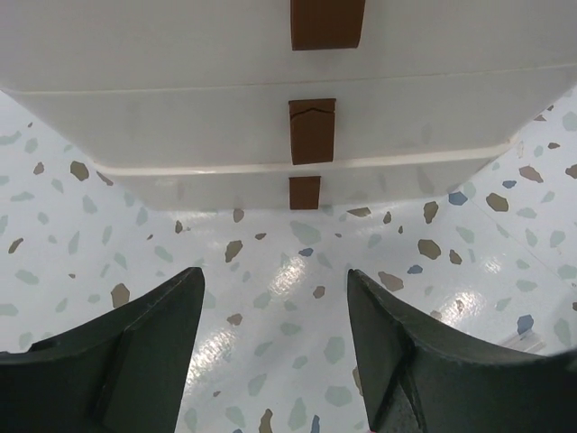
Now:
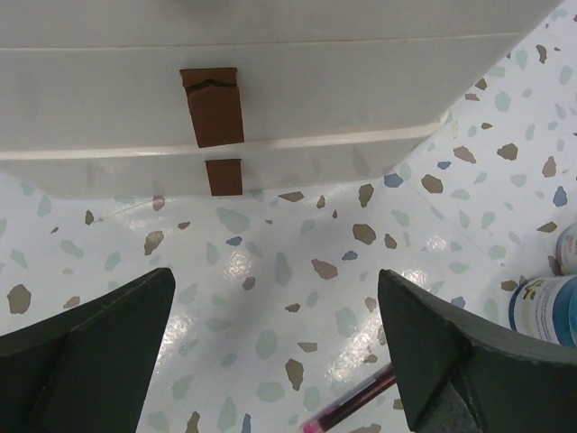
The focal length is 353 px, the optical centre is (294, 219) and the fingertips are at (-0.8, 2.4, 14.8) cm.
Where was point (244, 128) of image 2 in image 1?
[334, 149]
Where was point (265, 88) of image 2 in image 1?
[355, 115]
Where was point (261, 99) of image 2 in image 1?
[351, 124]
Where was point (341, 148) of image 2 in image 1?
[407, 167]
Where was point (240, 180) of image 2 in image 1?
[317, 196]
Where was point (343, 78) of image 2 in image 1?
[423, 105]
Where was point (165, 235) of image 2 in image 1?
[243, 245]
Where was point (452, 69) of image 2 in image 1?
[526, 96]
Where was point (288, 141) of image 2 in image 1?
[363, 160]
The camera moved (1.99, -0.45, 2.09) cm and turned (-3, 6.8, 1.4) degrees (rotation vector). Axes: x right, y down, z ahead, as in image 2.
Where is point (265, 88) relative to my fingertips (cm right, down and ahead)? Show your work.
In image 1: (355, 115)
Lens distortion: small
Corrected for the turn = (355, 115) rotated by (3, -6.8, -1.4) degrees = (310, 95)
Disparity in x = 310 - 265 = 45 px
Pixels from centre = 310 - 294 = 16 px
Depth = (focal length * move right - pixels from centre * move ahead) / disparity = (353 * 1.99 - 16 * 2.09) / 45 = (702.47 - 33.44) / 45 = 669.03 / 45 = 14.9 cm
Right of the camera = (x - centre x) * depth / focal length = (265 - 294) * 14.9 / 353 = -1.2 cm
Down from the camera = (y - centre y) * depth / focal length = (88 - 219) * 14.9 / 353 = -5.5 cm
Offset = (right, down, depth) - fingertips = (-1.2, -5.5, 14.9) - (-0.8, 2.4, 14.8) = (-0.4, -7.9, 0.1) cm
Between the fingers? no
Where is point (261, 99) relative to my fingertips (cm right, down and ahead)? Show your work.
In image 1: (351, 124)
Lens distortion: small
Corrected for the turn = (351, 124) rotated by (3, -6.8, -1.4) degrees = (307, 104)
Disparity in x = 307 - 261 = 46 px
Pixels from centre = 307 - 294 = 13 px
Depth = (focal length * move right - pixels from centre * move ahead) / disparity = (353 * 1.99 - 13 * 2.09) / 46 = (702.47 - 27.17) / 46 = 675.3 / 46 = 14.7 cm
Right of the camera = (x - centre x) * depth / focal length = (261 - 294) * 14.7 / 353 = -1.4 cm
Down from the camera = (y - centre y) * depth / focal length = (99 - 219) * 14.7 / 353 = -5.0 cm
Offset = (right, down, depth) - fingertips = (-1.4, -5.0, 14.7) - (-0.8, 2.4, 14.8) = (-0.6, -7.4, -0.1) cm
Between the fingers? no
